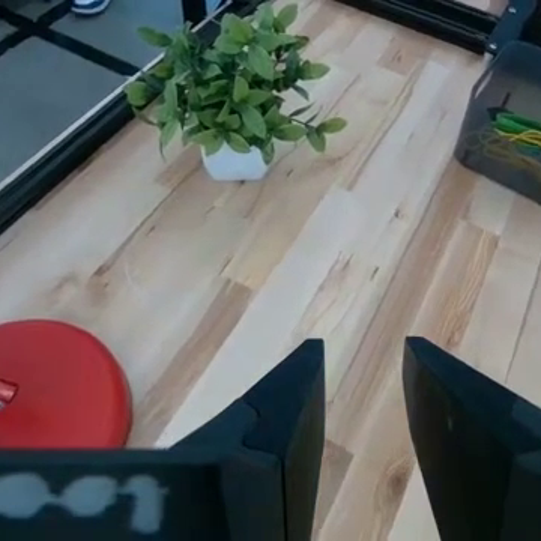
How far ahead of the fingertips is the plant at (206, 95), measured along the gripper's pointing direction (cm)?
Something like 31.4 centimeters.

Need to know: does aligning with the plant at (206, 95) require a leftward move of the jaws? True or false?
True

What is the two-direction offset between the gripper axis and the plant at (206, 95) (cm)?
It's 10.5 centimeters to the left and 5.8 centimeters up in the gripper's frame.

